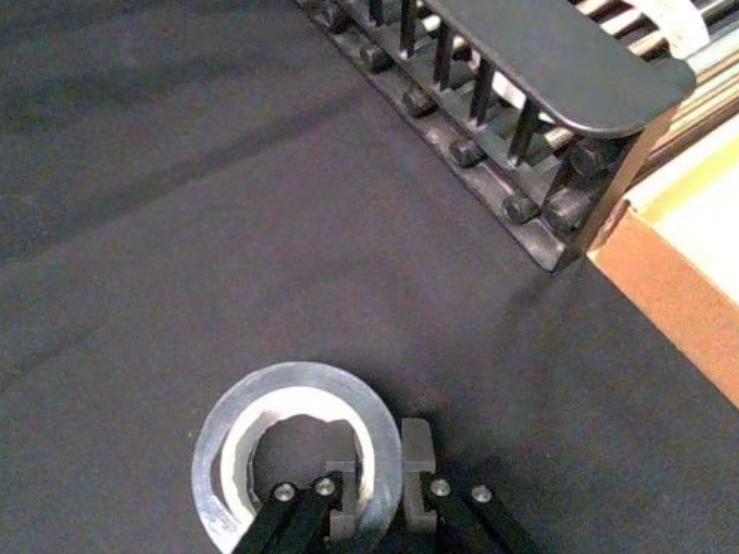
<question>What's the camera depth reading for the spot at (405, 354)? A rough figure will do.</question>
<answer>8in</answer>
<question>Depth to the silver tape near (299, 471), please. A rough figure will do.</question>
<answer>7in</answer>
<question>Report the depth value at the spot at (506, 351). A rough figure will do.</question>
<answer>8in</answer>
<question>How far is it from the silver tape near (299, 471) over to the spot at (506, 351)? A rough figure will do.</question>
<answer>3in</answer>
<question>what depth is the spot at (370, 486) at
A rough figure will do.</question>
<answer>7in</answer>
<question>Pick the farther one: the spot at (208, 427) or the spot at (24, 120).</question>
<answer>the spot at (24, 120)</answer>
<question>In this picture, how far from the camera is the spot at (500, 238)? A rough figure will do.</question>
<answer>9in</answer>
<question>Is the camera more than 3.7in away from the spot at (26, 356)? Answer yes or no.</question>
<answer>yes</answer>
